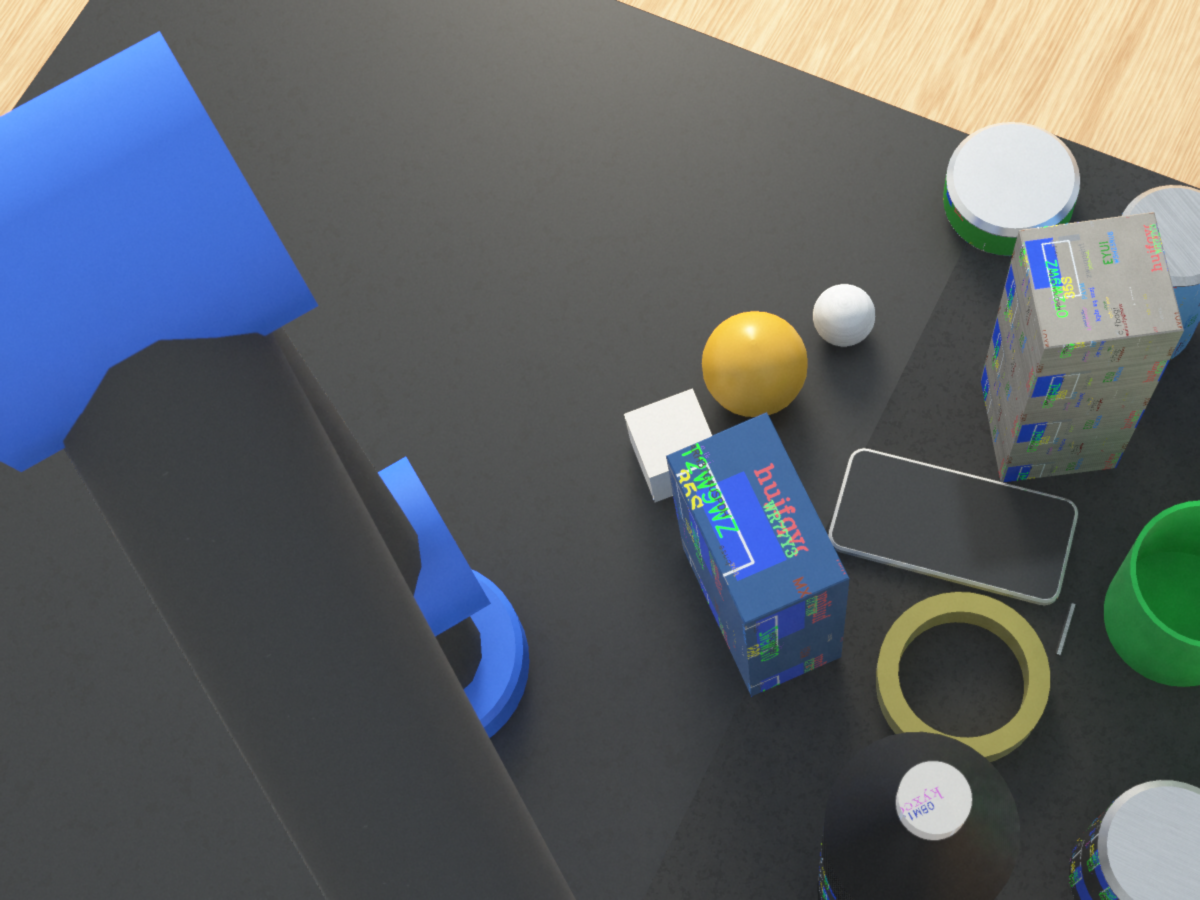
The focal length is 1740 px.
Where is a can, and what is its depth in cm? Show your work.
Pixel: (1009, 185)
Edge pixels: (949, 219), (1068, 150)
Span in pixels = sqrt((1068 - 949)^2 + (219 - 150)^2) = 138 px
True span: about 8.8 cm
Depth = focal length * true span / span in pixels = 1740 * 8.8 / 138 = 111.0 cm
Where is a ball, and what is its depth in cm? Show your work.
Pixel: (754, 364)
Edge pixels: (703, 371), (806, 355)
Span in pixels = sqrt((806 - 703)^2 + (371 - 355)^2) = 104 px
True span: about 6.4 cm
Depth = focal length * true span / span in pixels = 1740 * 6.4 / 104 = 107.1 cm
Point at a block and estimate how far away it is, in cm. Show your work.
Pixel: (664, 436)
Edge pixels: (638, 458), (709, 430)
Span in pixels = sqrt((709 - 638)^2 + (458 - 430)^2) = 76 px
True span: about 4.7 cm
Depth = focal length * true span / span in pixels = 1740 * 4.7 / 76 = 107.6 cm
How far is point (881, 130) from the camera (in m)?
1.189
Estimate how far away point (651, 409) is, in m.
1.083
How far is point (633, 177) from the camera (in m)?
1.196
